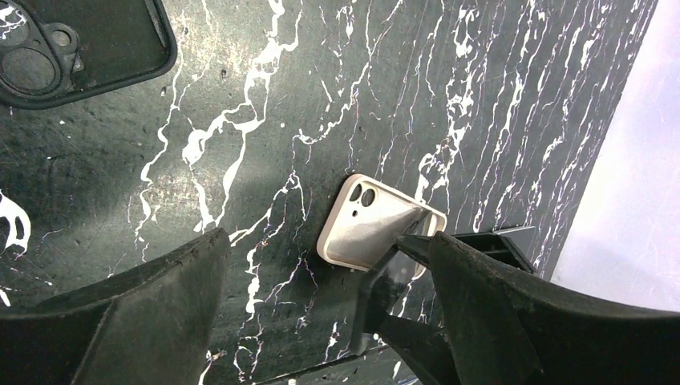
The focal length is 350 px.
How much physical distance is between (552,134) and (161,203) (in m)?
0.525

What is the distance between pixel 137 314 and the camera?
3.14 inches

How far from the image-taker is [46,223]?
0.165 meters

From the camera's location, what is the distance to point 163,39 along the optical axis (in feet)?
0.552

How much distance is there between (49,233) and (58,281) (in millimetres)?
27

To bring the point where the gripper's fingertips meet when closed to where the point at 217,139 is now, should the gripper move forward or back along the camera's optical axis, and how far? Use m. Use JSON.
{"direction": "forward", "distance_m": 0.055}

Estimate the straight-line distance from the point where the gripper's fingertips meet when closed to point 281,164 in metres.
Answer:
0.100

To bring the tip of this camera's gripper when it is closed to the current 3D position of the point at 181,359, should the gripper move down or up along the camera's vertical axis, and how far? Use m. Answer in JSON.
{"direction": "down", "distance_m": 0.032}

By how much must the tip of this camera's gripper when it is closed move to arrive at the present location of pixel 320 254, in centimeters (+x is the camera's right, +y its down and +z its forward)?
(-0.8, 2.9, 13.0)

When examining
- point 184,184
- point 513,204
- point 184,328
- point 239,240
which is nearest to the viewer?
point 184,328

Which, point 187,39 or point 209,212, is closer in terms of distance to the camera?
point 187,39

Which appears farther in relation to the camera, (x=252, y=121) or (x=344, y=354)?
(x=344, y=354)

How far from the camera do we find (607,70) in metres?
0.562

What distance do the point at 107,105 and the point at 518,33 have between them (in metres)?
0.391

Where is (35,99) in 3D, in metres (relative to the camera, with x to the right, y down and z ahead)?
(-0.129, -0.042, 0.148)

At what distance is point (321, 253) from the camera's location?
0.278 meters

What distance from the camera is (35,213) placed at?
16.1cm

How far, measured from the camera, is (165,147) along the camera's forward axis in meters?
0.188

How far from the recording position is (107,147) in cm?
17.1

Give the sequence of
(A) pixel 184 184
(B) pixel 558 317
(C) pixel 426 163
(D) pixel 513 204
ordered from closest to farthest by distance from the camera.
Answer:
(B) pixel 558 317, (A) pixel 184 184, (C) pixel 426 163, (D) pixel 513 204

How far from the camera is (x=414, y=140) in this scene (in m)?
0.314

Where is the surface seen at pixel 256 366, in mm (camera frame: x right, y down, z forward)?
(-62, 137, 276)

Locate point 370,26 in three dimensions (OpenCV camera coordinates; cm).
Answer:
(2.7, -12.1, 24.7)

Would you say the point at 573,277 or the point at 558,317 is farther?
the point at 573,277

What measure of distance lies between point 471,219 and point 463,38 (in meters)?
0.210

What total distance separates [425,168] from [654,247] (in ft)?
1.893

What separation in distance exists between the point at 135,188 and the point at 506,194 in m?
0.438
